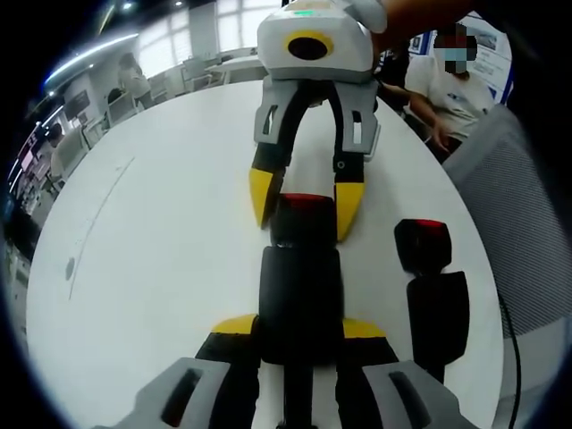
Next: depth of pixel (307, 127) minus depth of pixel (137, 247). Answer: Approx. 12.6 centimetres.
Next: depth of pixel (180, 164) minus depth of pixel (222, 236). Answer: Approx. 6.1 centimetres.
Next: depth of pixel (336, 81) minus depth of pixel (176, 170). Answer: Approx. -9.9 centimetres.
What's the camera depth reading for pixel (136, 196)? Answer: Approx. 18.9 centimetres.
